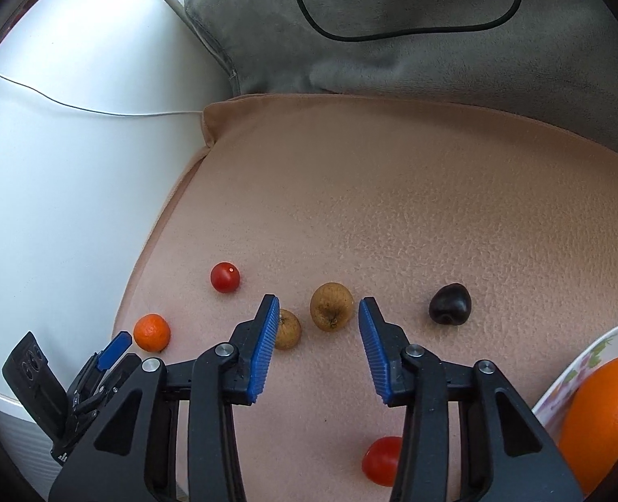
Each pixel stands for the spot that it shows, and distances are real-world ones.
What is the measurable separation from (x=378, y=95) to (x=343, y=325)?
0.199 m

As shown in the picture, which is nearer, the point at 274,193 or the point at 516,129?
the point at 516,129

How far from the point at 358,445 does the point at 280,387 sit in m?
0.067

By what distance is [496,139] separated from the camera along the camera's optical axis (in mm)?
139

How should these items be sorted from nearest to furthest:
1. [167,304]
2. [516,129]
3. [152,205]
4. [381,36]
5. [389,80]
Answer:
[381,36] → [516,129] → [389,80] → [167,304] → [152,205]

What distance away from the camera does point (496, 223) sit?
0.128 metres

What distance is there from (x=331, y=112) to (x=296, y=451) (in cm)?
29.5

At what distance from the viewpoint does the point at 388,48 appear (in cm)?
14.4

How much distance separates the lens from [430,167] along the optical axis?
163mm

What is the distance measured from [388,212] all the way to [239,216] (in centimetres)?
13.8

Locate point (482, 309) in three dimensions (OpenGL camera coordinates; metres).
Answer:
(0.101, -0.036, -0.117)

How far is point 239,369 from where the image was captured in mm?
74

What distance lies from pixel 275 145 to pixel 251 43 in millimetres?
133

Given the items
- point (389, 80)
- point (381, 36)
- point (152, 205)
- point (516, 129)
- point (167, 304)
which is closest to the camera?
point (381, 36)

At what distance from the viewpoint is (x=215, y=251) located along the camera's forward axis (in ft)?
0.750

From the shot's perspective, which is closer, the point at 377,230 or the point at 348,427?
the point at 348,427

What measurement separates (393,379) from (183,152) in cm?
34.6

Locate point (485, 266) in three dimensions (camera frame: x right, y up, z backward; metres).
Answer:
(0.107, -0.011, -0.124)

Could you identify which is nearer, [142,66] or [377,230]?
[377,230]

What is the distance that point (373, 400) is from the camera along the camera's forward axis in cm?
12.7

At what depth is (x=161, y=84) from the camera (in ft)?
0.725

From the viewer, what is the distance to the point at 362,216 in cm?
17.5

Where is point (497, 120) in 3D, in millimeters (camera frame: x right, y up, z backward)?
(151, 103, -136)
